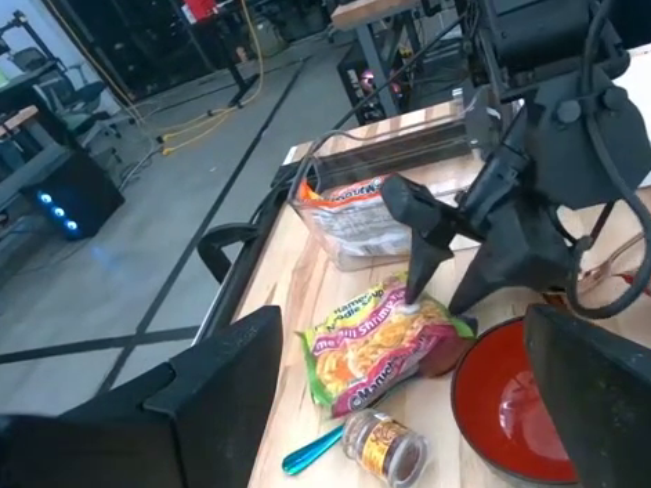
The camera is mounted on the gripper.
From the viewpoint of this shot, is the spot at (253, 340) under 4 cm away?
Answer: No.
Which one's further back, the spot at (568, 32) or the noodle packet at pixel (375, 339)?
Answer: noodle packet at pixel (375, 339)
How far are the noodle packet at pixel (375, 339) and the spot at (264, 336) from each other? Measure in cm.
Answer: 30.0
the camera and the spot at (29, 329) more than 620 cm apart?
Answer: No.
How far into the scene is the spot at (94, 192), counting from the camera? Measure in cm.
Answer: 365.0
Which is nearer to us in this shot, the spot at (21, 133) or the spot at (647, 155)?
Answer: spot at (647, 155)
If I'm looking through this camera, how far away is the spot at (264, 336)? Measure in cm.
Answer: 9.1
